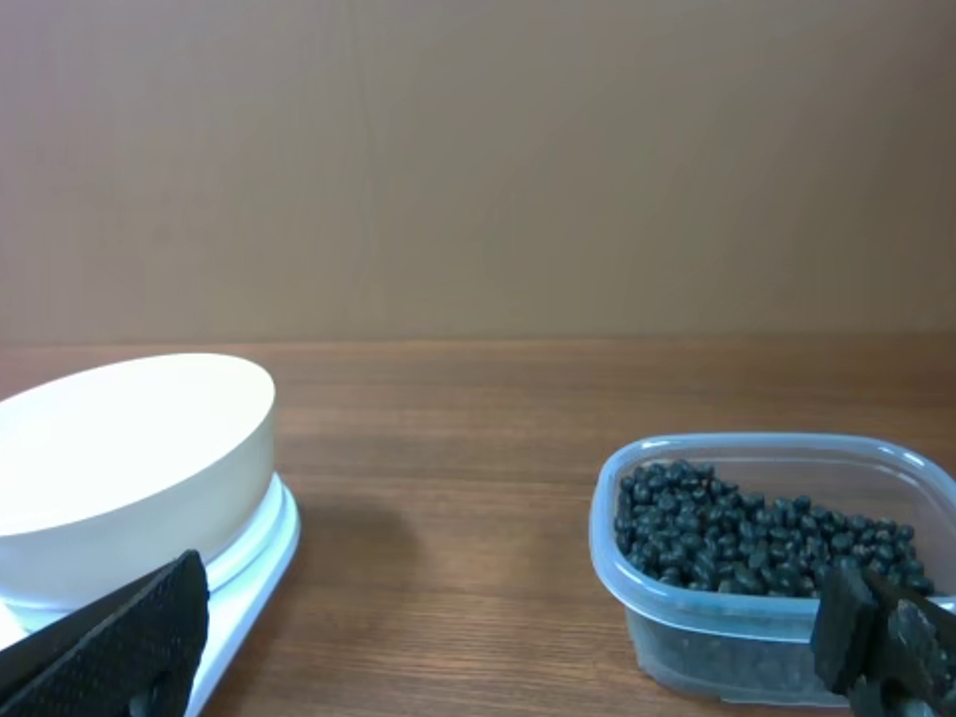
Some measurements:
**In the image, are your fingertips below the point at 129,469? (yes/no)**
yes

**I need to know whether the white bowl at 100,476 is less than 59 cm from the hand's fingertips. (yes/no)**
yes

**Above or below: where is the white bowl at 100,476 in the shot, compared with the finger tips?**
above

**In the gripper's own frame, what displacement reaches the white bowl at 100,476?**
25.2 cm to the left / 15.1 cm down / 24.4 cm forward

